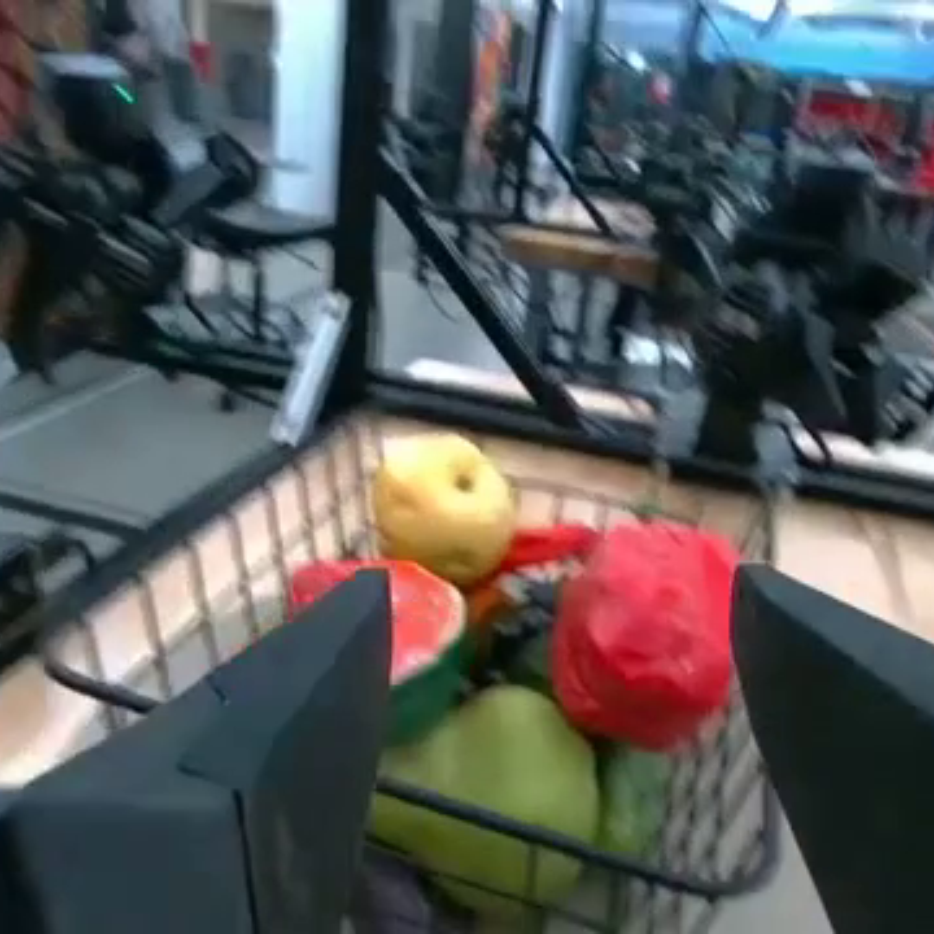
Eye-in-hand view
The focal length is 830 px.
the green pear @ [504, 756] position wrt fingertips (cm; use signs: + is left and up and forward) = 0.4, -15.1, 15.1
